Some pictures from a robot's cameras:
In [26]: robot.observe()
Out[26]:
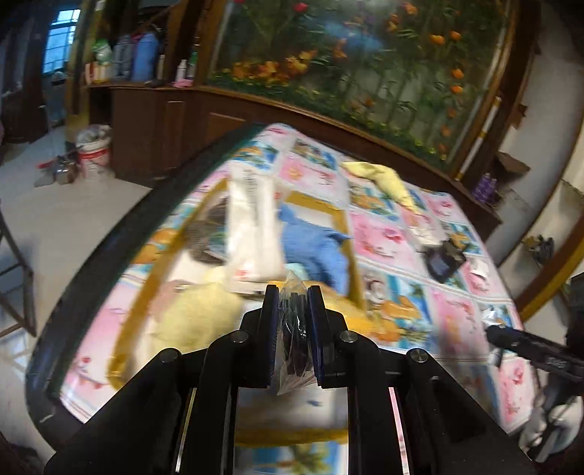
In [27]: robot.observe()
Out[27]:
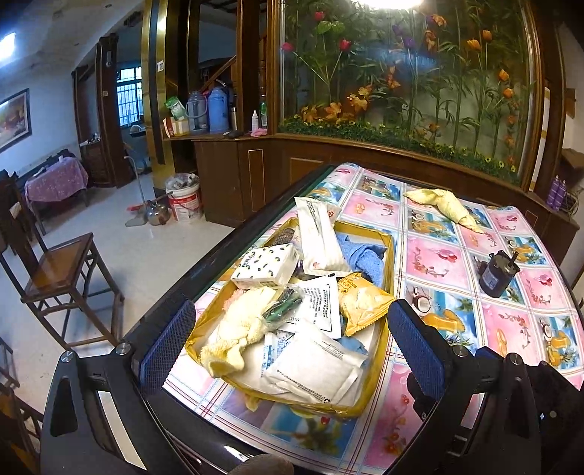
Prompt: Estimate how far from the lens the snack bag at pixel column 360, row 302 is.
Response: 0.231 m

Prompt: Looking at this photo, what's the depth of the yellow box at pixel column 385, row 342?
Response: 0.196 m

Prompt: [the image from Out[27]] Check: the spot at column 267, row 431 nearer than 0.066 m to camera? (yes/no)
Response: no

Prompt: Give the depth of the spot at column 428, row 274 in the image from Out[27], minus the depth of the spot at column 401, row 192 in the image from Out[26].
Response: -0.188 m

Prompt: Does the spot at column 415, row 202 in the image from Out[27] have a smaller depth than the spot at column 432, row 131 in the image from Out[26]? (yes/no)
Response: yes

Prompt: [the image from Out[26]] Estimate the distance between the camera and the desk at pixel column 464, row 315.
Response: 0.310 m

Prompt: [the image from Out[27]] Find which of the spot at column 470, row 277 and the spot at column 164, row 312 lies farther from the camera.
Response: the spot at column 470, row 277

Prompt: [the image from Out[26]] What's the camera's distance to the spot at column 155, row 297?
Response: 0.172 m

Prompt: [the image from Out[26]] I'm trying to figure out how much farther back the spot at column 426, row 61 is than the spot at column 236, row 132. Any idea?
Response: 0.377 m

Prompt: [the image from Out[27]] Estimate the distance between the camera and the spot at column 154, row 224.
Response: 1.875 m

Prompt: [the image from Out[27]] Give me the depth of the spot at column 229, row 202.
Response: 1.730 m

